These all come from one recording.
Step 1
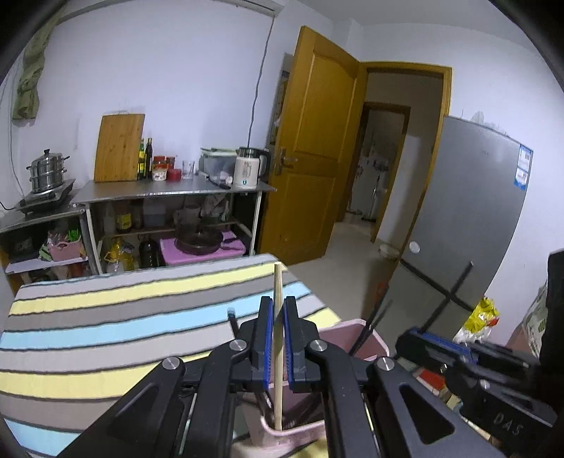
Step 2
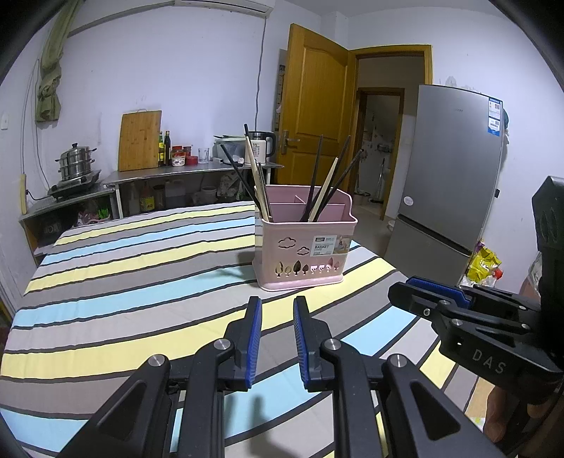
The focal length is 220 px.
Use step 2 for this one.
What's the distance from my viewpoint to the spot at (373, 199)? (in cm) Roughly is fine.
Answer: It's roughly 361 centimetres from the lens.
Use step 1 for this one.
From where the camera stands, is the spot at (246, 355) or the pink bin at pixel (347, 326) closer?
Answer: The spot at (246, 355) is nearer the lens.
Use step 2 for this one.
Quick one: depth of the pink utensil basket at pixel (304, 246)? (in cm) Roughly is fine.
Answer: 31 centimetres, roughly.
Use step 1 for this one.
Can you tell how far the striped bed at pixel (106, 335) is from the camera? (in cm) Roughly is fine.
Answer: Somewhere near 26 centimetres.
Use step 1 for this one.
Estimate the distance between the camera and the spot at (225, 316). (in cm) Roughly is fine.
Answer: I'd estimate 38 centimetres.
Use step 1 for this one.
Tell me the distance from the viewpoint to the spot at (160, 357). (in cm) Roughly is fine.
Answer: I'd estimate 27 centimetres.
